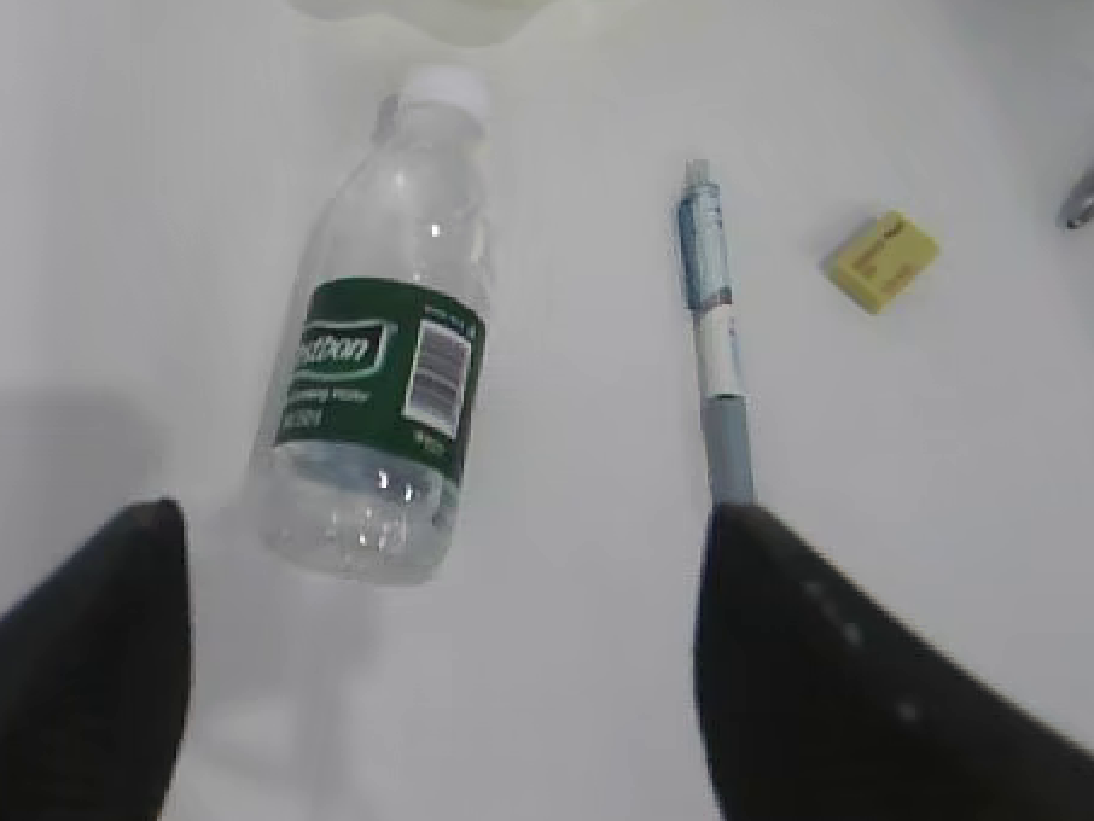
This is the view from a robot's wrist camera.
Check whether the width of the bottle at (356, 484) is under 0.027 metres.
no

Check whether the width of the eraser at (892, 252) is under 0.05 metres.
yes

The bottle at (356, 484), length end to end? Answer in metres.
I make the bottle at (356, 484) about 0.173 metres.

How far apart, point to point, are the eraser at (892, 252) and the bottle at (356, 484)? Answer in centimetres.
About 20.6 centimetres, straight-line.

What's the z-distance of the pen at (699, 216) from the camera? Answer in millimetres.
Looks like 419 millimetres.

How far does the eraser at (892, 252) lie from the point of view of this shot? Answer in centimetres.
Maybe 40.8 centimetres.

